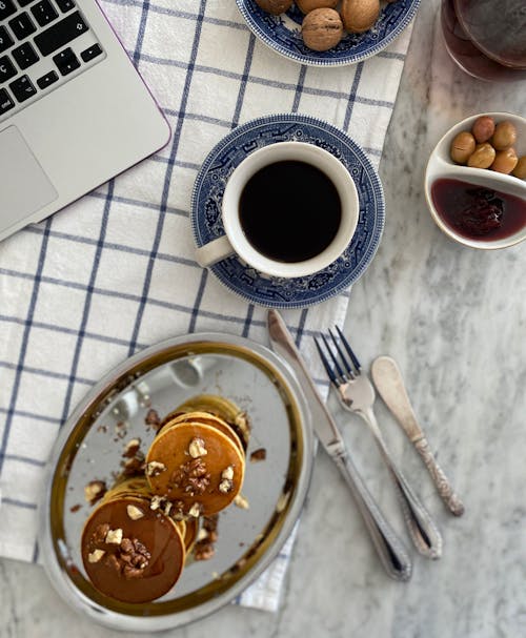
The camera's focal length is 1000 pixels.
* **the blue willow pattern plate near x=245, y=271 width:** 5 inches
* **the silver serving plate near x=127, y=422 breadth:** 7 inches
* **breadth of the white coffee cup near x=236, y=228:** 4 inches
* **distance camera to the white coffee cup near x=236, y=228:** 27 inches
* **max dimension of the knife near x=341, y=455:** 9 inches
